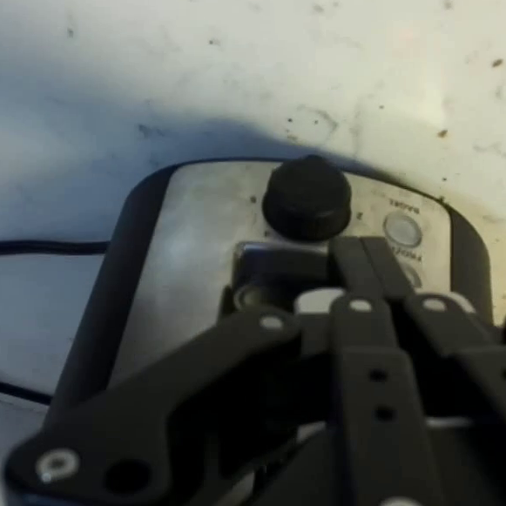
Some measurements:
What's the distance from my viewpoint to the round black knob at <305, 203>?

0.201 m

narrower than 0.013 m, the round black knob at <305, 203>?

nope

